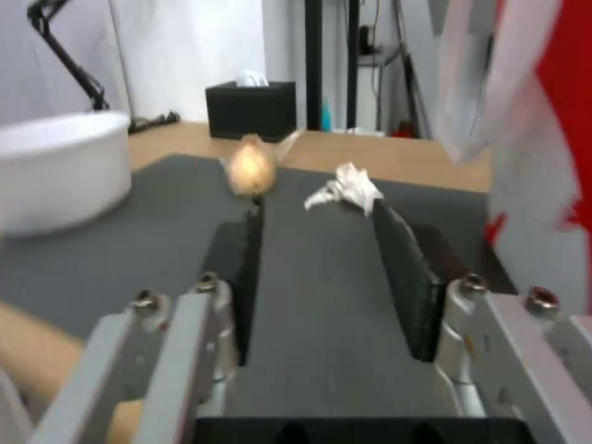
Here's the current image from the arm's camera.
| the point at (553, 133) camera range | 181 mm |
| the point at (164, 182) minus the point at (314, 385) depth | 326 mm |
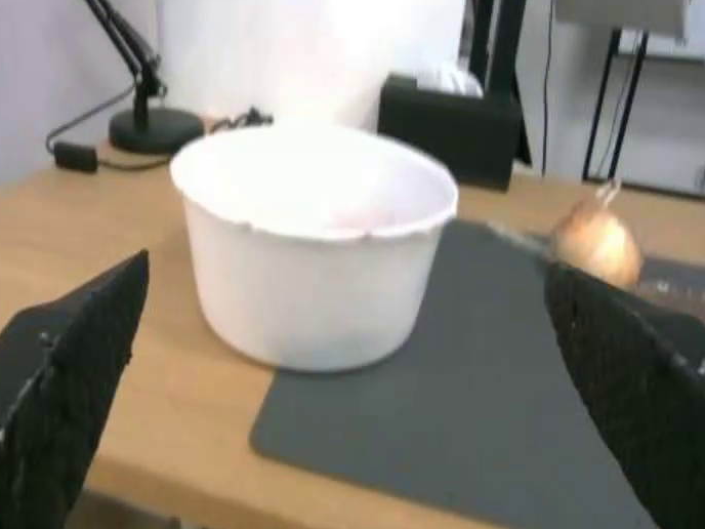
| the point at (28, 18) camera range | 895 mm |
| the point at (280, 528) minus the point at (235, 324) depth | -81 mm |
